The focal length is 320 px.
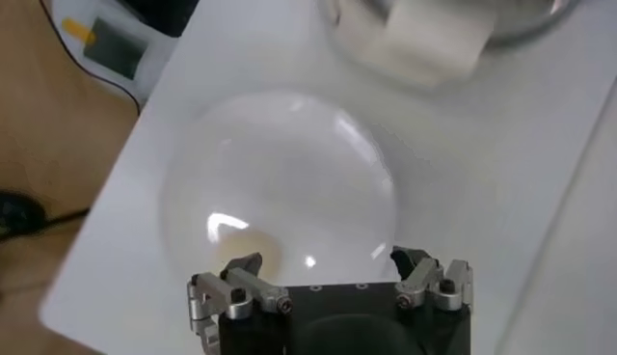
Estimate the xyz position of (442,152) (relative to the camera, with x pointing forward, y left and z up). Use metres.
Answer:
(0.464, -0.193, 0.045)

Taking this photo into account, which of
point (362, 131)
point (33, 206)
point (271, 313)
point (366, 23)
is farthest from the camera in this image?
point (33, 206)

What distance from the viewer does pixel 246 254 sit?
17.00 inches

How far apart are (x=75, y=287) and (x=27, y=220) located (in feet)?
2.898

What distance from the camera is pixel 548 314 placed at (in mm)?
471

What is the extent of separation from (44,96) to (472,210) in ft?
4.489

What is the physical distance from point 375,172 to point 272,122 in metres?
0.156

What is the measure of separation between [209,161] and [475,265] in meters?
0.410

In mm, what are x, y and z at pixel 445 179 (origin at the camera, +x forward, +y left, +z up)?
(463, -197, 6)

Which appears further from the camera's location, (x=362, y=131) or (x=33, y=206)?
(x=33, y=206)

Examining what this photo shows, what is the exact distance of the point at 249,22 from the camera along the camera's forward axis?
0.442 meters

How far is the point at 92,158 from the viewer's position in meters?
1.104

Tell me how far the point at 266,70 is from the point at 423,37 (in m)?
0.245

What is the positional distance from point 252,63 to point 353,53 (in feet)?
0.464

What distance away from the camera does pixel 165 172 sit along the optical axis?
1.371ft

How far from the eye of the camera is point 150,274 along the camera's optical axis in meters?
0.427

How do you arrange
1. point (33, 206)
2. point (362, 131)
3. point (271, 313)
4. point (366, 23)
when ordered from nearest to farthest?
point (271, 313) → point (366, 23) → point (362, 131) → point (33, 206)

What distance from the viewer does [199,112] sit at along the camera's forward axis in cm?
43.4

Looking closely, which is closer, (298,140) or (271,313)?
(271,313)

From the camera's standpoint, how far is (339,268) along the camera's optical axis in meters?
0.443

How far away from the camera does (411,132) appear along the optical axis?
460 millimetres

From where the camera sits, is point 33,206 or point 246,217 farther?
point 33,206

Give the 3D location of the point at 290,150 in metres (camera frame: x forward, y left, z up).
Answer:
(0.436, 0.028, 0.046)
